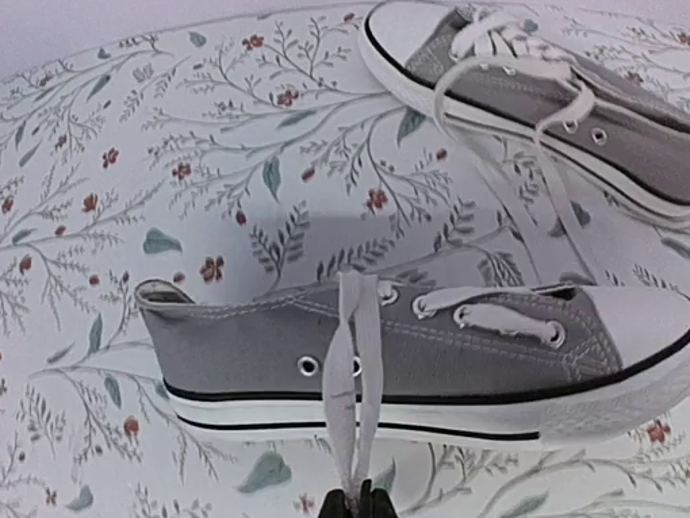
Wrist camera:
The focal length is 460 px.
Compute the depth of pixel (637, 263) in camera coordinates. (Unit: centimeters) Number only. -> 23.6
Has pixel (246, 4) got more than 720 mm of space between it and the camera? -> no
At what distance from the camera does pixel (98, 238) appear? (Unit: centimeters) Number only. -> 29.8
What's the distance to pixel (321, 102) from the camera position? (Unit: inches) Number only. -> 12.1
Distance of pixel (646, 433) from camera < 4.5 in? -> no
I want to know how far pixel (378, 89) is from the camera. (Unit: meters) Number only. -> 0.305
